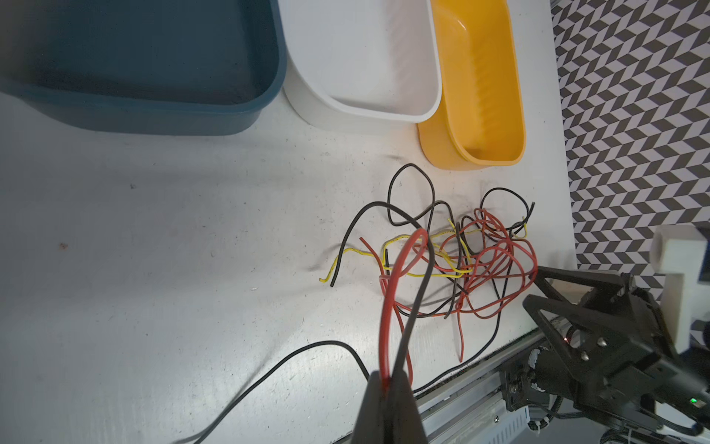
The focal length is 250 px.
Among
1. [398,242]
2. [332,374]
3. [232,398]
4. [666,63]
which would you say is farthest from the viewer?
[666,63]

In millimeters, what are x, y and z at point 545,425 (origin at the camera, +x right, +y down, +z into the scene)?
(290, 299, 426)

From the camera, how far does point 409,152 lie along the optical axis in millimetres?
344

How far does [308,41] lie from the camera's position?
0.265 metres

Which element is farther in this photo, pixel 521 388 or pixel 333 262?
pixel 521 388

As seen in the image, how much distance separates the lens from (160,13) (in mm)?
196

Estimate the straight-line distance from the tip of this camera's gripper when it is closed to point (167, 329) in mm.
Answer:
179

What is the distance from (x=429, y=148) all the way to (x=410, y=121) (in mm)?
77

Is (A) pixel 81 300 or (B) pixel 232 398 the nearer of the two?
(A) pixel 81 300

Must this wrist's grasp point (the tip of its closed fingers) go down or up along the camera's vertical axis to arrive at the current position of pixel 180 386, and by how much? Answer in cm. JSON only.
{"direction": "down", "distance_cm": 5.1}

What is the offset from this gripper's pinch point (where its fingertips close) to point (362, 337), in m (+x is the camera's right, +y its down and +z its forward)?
(-0.015, 0.052, 0.184)

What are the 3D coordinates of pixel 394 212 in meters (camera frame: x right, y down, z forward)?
(0.025, -0.031, 0.320)

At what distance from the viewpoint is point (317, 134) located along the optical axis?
10.48 inches

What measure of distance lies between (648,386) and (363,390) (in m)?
0.244

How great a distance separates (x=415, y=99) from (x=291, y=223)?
18.9cm

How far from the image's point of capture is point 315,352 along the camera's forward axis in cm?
24.5

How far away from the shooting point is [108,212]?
6.87 inches

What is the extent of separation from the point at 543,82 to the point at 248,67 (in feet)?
2.116

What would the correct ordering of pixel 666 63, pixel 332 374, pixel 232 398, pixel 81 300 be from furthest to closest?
pixel 666 63 > pixel 332 374 > pixel 232 398 > pixel 81 300

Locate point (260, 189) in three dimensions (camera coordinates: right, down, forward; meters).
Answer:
(-0.108, -0.042, 0.230)

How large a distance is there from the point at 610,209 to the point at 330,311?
670 millimetres

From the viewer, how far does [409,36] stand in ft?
0.920

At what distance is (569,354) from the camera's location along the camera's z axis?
0.716 ft

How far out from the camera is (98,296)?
16.8 centimetres

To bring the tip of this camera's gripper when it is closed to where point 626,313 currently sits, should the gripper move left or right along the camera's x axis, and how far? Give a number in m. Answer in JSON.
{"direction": "right", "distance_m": 0.213}

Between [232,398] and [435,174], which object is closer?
[232,398]

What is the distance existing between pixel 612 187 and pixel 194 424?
0.802m
